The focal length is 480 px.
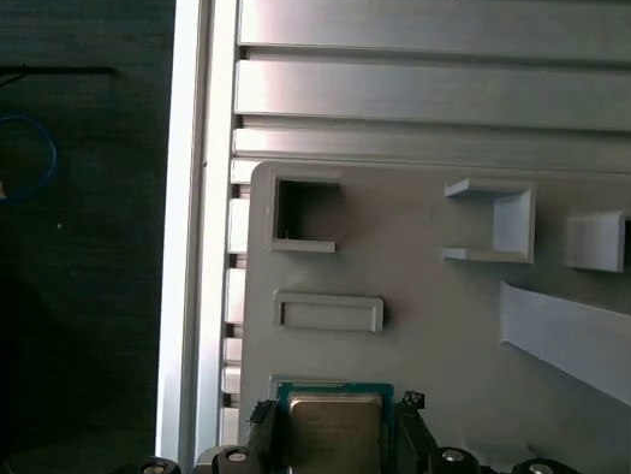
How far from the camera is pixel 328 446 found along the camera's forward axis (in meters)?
0.151

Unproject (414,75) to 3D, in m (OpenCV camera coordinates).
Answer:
(0.056, -0.093, 0.272)

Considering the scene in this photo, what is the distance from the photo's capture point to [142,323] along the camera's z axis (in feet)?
3.692

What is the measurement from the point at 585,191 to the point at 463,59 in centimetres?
10.1

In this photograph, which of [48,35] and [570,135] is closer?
[570,135]

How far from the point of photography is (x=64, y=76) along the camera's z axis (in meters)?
1.141

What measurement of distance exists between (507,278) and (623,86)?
13.0 cm

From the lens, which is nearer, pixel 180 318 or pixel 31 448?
pixel 180 318

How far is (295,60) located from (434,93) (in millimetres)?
83

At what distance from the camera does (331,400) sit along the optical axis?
0.151 meters

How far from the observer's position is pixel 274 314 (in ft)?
0.835

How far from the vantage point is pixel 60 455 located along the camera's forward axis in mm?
1136

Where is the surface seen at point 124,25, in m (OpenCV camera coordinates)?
(-0.465, -0.514, 1.136)

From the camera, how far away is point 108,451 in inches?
44.67

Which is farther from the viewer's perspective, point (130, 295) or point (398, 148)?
point (130, 295)

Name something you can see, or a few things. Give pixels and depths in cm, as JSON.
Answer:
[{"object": "grey holder tray", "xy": [428, 310], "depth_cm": 26.5}, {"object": "slatted desk", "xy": [464, 70], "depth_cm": 27.2}, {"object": "cpu", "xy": [332, 445], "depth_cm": 15.1}]

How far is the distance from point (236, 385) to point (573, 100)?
0.829 feet

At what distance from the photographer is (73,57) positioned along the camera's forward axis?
114.1cm
